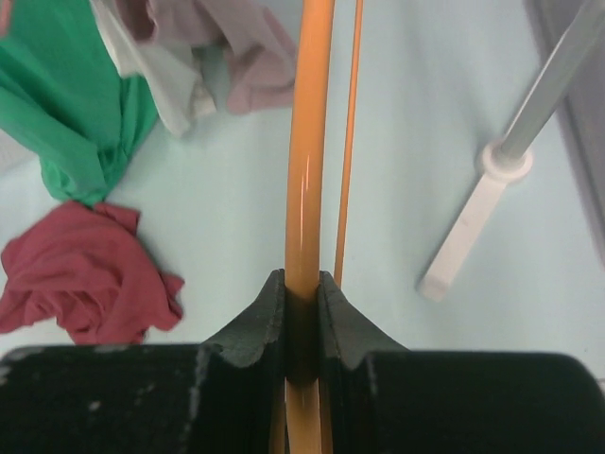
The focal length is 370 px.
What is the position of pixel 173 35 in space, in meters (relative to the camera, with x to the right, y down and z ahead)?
(-0.116, -0.169, 0.319)

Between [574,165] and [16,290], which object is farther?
[16,290]

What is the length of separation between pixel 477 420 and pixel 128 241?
53.8 cm

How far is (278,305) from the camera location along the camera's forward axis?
10.2cm

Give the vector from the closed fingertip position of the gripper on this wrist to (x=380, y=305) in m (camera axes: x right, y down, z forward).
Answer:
(0.091, 0.075, 0.301)

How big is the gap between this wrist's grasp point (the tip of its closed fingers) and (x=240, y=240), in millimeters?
365

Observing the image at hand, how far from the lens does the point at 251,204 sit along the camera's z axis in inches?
20.11

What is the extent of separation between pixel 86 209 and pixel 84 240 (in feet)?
0.21

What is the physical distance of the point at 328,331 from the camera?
8.5 cm

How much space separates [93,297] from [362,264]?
362 mm

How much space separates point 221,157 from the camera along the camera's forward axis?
534mm

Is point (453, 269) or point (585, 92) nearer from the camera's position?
point (453, 269)

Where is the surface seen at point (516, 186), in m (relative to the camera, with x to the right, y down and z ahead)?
(0.253, -0.051, 0.442)

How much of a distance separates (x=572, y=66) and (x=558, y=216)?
0.755 feet

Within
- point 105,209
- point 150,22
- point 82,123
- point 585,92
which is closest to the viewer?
point 150,22

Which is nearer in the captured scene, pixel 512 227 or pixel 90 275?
pixel 512 227

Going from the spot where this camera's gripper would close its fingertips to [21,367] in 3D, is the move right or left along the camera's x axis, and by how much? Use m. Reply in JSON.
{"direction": "left", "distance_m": 0.025}

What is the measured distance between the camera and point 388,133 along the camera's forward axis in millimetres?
490

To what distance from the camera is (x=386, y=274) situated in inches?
17.96

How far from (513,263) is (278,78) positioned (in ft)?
1.20

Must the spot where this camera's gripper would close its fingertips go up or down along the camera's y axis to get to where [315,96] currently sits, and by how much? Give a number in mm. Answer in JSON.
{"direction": "up", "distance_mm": 58}

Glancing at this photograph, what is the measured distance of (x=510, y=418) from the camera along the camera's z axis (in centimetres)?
3.0

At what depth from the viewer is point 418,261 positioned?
1.481ft

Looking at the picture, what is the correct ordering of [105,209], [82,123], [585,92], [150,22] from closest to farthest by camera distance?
1. [150,22]
2. [82,123]
3. [585,92]
4. [105,209]

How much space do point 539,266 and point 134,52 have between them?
47.5cm

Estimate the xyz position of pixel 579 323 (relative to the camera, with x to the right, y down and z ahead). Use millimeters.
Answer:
(300, 104, 403)

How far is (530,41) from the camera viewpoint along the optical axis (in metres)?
0.48
